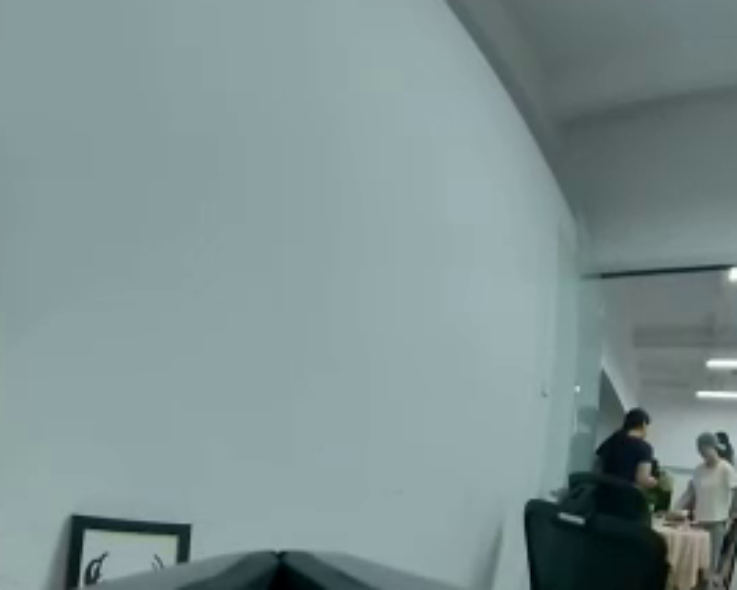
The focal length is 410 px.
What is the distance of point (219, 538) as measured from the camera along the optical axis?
48.3cm

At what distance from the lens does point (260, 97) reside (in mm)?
636

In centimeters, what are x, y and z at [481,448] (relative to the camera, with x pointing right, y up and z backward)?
(34.8, -44.5, -120.1)

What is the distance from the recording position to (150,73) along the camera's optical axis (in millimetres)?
483

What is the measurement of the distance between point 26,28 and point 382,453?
35.12 inches

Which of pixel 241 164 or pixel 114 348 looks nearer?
pixel 114 348

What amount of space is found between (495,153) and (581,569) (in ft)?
4.758

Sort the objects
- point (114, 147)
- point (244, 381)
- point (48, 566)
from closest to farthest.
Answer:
point (48, 566)
point (114, 147)
point (244, 381)

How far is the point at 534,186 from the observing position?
1.910 meters

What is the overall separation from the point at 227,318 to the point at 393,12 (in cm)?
98.2

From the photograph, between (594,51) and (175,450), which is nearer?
(175,450)

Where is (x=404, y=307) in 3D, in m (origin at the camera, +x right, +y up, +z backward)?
(0.077, -0.026, -0.901)

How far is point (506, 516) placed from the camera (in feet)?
4.565

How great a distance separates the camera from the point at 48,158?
0.370m

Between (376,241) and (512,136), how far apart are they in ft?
3.919

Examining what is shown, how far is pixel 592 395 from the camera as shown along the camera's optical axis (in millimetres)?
2420

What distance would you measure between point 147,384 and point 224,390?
11.3 cm

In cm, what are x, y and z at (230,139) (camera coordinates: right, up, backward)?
(-19.4, 23.5, -57.9)

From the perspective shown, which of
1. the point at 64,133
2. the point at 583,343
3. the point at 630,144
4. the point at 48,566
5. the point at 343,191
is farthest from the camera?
the point at 630,144

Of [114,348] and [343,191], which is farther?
[343,191]

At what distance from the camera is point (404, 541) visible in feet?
2.780

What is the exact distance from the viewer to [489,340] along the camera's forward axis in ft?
4.220

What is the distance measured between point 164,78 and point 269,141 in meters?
0.190
